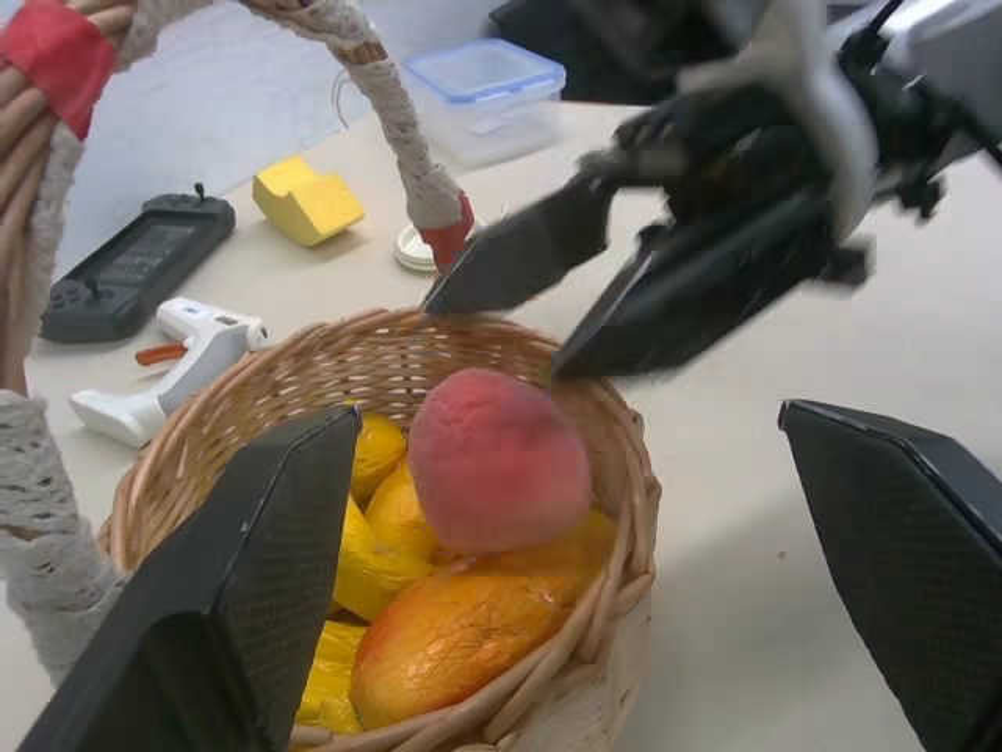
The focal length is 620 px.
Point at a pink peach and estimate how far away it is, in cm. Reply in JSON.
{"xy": [498, 461], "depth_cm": 19.1}
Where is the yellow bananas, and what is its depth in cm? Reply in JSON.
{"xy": [364, 541], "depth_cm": 25.8}
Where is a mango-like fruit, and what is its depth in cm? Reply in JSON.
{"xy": [464, 629], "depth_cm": 18.0}
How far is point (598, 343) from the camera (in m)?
0.127
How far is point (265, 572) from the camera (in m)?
0.065
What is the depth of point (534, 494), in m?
0.192
